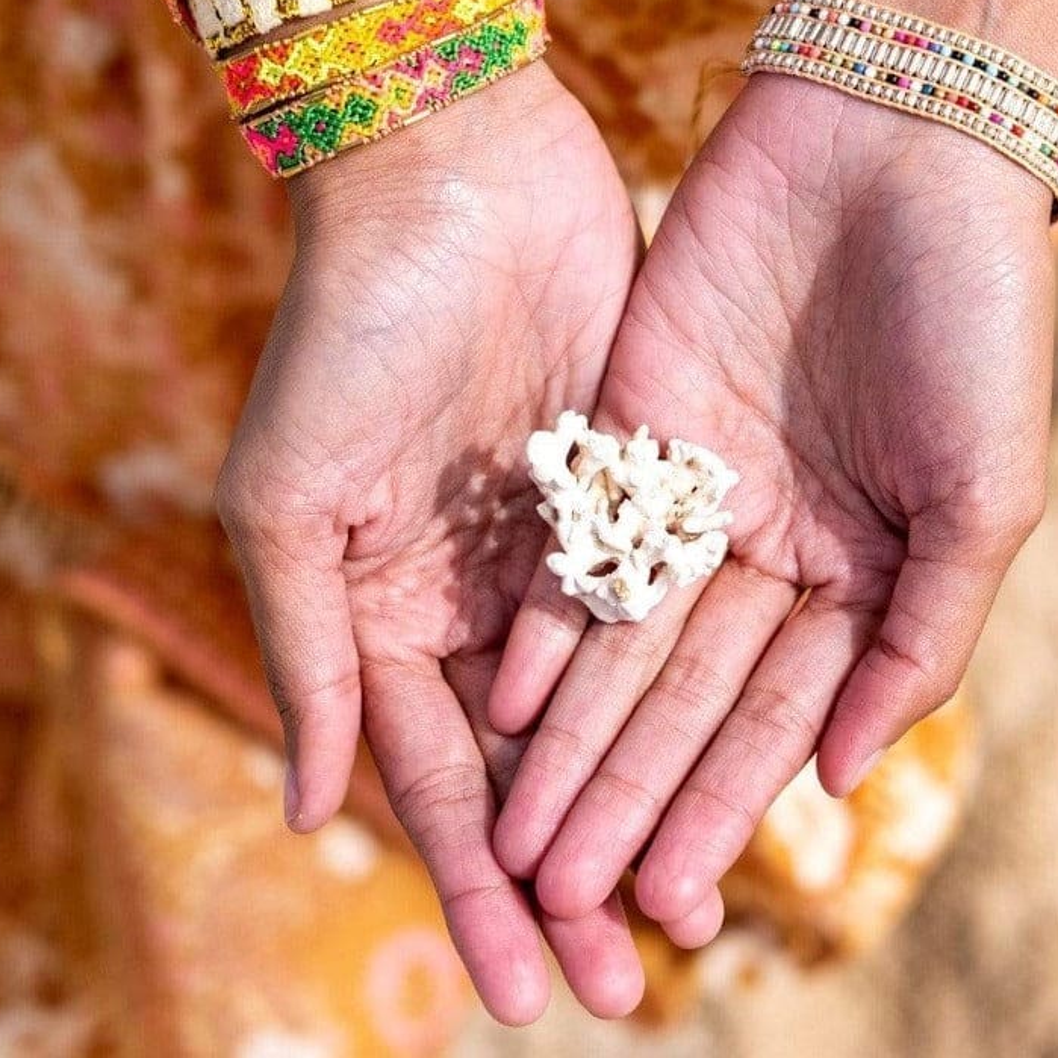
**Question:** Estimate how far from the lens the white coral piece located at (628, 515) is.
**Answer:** Approximately 0.379 meters.

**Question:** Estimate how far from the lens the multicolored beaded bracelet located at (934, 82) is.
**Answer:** Approximately 0.390 meters.

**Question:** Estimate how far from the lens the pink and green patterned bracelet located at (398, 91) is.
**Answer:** Approximately 0.393 meters.

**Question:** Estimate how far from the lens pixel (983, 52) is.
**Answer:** Approximately 0.389 meters.

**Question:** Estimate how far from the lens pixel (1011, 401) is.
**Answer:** Approximately 0.379 meters.

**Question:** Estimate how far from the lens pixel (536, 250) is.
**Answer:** Approximately 0.410 meters.

